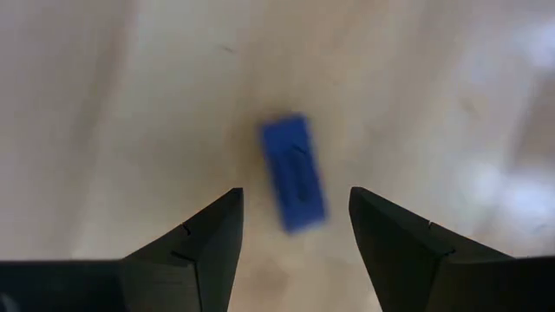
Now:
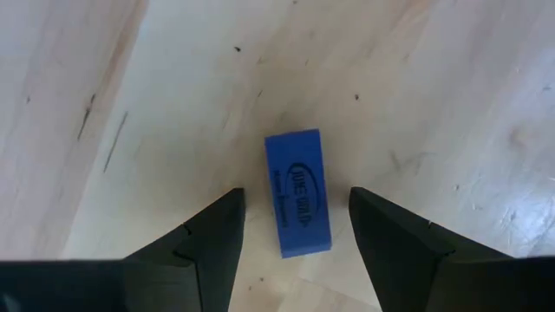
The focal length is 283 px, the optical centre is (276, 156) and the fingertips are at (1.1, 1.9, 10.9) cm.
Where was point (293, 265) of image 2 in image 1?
[297, 242]
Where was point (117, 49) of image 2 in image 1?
[110, 55]
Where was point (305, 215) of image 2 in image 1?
[303, 192]
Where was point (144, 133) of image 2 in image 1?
[144, 134]
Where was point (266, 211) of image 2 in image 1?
[267, 196]
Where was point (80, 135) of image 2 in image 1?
[79, 139]
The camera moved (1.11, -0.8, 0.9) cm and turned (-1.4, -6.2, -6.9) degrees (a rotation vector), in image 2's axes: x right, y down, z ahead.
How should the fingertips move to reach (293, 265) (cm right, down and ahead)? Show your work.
Same point in image 1: (297, 242)
Lens distortion: small
Without the rotation = (297, 242) rotated by (1.4, 6.2, 6.9) degrees = (318, 239)
Parallax in y = 239 − 265 = -26 px
Pixels from centre = 239 − 156 = 83 px
Depth = (focal length × move down − pixels from centre × move ahead) ÷ parallax = (283 × (-0.8) − 83 × 0.9) ÷ (-26) = (-226.4 − 74.7) ÷ (-26) = -301.1 ÷ (-26) = 11.6 cm
Right of the camera = (x − centre x) × depth ÷ focal length = (293 − 276) × 11.6 ÷ 283 = 0.7 cm
Down from the camera = (y − centre y) × depth ÷ focal length = (265 − 156) × 11.6 ÷ 283 = 4.5 cm
Offset = (right, down, depth) − fingertips = (0.7, 4.5, 11.6) − (1.1, 1.9, 10.9) = (-0.4, 2.6, 0.7) cm
Between the fingers? no
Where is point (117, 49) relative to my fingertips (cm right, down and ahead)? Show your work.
Same point in image 1: (110, 55)
Lens distortion: small
Without the rotation = (110, 55) rotated by (1.4, 6.2, 6.9) degrees = (160, 36)
Parallax in x = 160 − 117 = 43 px
Pixels from centre = 160 − 276 = -116 px
Depth = (focal length × move right − pixels from centre × move ahead) ÷ parallax = (283 × 1.11 − (-116) × 0.9) ÷ 43 = (314.13 − (-104.4)) ÷ 43 = 418.53 ÷ 43 = 9.7 cm
Right of the camera = (x − centre x) × depth ÷ focal length = (117 − 276) × 9.7 ÷ 283 = -5.4 cm
Down from the camera = (y − centre y) × depth ÷ focal length = (49 − 156) × 9.7 ÷ 283 = -3.7 cm
Offset = (right, down, depth) − fingertips = (-5.4, -3.7, 9.7) − (1.1, 1.9, 10.9) = (-6.5, -5.6, -1.2) cm
Between the fingers? no
